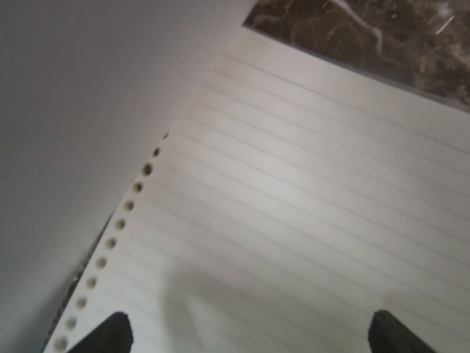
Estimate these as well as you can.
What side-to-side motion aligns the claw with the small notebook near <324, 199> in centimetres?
Best guess: 3.5 centimetres right.
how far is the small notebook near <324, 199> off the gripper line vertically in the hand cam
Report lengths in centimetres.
Go 2.7 centimetres up.
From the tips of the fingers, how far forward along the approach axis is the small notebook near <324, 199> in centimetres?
4.2 centimetres along the approach axis.
